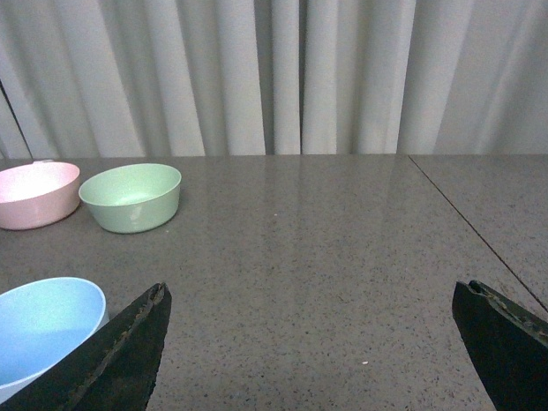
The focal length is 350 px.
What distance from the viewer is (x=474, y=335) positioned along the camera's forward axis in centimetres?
9.0

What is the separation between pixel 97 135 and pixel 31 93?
121mm

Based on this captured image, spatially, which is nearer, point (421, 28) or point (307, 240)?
point (307, 240)

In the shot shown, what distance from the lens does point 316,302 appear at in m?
0.308

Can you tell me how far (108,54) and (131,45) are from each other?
0.041 metres

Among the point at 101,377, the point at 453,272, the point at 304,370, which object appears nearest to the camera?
the point at 101,377

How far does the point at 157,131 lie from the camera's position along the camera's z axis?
64.3 centimetres

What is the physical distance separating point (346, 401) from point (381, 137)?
486 mm

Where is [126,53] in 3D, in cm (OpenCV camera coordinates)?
(-24.1, -25.0, 57.5)

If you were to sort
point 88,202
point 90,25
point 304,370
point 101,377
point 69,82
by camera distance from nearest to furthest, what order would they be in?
point 101,377
point 304,370
point 88,202
point 90,25
point 69,82

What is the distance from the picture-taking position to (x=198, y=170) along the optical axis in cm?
57.7

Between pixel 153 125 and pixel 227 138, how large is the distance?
0.136 meters

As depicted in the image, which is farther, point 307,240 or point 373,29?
point 373,29

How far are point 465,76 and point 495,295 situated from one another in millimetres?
621

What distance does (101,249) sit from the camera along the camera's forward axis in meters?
0.382

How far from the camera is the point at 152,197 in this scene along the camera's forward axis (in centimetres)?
48.2

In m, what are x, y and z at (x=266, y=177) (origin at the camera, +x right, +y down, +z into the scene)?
(-0.012, -0.043, 0.550)

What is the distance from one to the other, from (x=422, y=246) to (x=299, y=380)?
0.216 metres

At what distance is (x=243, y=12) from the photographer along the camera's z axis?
0.522 m

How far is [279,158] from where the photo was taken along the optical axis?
0.621m

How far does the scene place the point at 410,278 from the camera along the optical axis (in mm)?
335

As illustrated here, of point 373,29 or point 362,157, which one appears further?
point 362,157

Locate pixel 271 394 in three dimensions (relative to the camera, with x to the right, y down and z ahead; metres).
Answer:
(-0.002, 0.128, 0.233)
